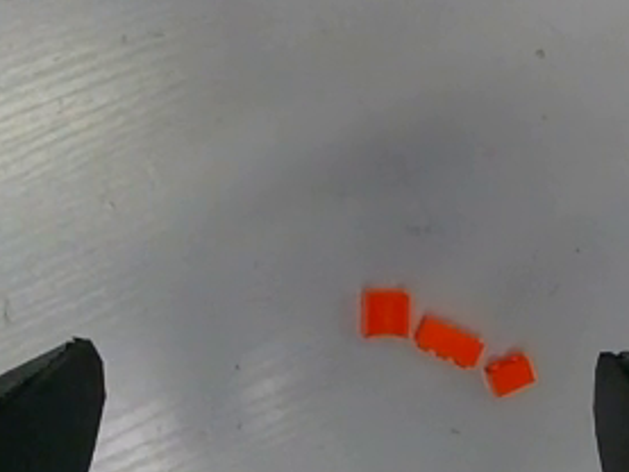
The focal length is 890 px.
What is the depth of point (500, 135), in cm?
32.3
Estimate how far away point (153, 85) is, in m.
0.30
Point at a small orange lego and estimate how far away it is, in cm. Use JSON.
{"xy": [437, 336], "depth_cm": 32.4}
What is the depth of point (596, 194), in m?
0.33
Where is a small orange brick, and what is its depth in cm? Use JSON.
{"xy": [380, 307], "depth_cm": 31.8}
